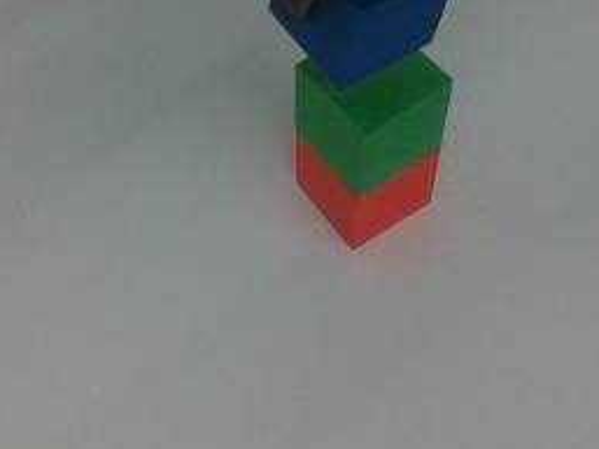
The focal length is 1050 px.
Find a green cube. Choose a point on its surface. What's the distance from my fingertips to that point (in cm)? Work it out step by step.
Where the fingertips would meet: at (336, 374), depth ≈ 11.9 cm
Green cube: at (371, 126), depth ≈ 44.1 cm
Ahead = object depth - fingertip depth = 44.1 - 11.9 = 32.2 cm
Right of the fingertips ≈ 2.5 cm
Down from the fingertips ≈ -2.6 cm
Straight-line distance = √(ahead² + right² + down²) = √(32.2² + 2.5² + (-2.6)²) = 32.4 cm
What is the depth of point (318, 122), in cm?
47.2
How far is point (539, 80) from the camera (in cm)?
57.0
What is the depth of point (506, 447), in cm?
45.9
